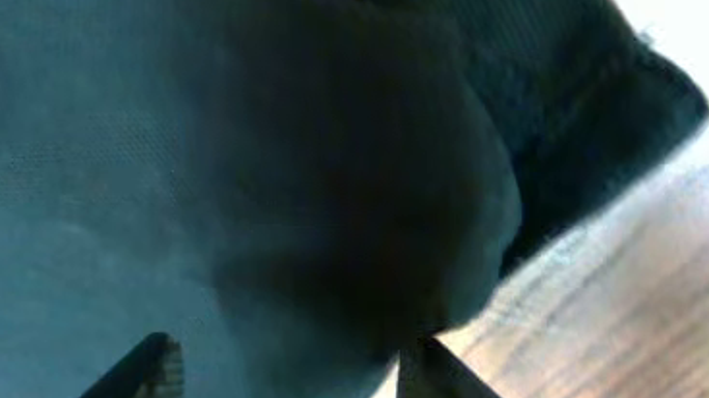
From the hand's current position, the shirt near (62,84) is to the left.
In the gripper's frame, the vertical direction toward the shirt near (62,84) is up.
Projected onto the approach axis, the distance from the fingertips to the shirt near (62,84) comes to 0.7 in.
